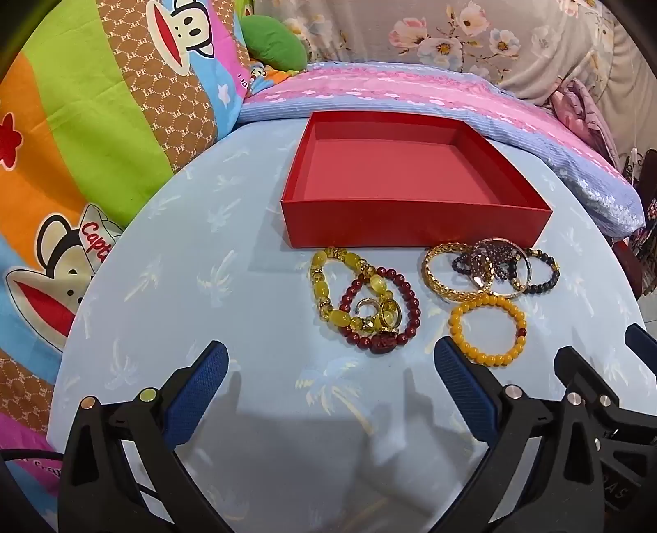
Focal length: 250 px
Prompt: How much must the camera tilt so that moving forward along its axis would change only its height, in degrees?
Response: 40 deg

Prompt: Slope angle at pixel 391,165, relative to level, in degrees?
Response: 1 deg

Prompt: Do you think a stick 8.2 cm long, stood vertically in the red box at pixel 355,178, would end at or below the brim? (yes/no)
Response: no

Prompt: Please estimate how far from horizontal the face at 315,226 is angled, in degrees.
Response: 88 deg

